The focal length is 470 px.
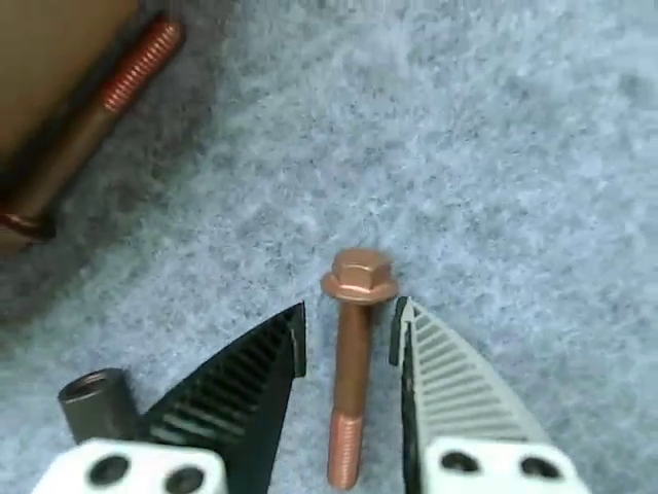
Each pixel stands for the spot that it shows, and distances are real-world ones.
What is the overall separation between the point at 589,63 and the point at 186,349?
0.12 metres

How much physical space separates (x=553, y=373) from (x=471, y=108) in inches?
2.97

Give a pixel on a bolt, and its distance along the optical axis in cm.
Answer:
(352, 360), 12.1 cm

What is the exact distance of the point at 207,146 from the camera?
117mm

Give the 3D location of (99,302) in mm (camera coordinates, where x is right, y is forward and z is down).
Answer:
(-62, 131, 17)

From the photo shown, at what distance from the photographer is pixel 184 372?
0.14 meters

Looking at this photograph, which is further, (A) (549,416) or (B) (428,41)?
(A) (549,416)

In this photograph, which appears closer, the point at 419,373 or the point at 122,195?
the point at 419,373

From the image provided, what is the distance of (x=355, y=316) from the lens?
4.51 inches

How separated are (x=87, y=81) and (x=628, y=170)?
0.435 feet

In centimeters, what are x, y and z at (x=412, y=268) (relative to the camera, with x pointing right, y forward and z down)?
(2.4, 12.1, 0.7)

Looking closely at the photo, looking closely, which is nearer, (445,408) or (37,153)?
(445,408)

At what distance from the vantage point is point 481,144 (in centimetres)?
11.1

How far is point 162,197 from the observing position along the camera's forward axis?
121 mm

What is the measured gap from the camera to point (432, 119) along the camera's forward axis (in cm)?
10.9

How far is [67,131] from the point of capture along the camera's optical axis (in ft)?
0.38

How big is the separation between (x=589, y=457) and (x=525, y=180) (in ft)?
0.28

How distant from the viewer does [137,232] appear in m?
0.12
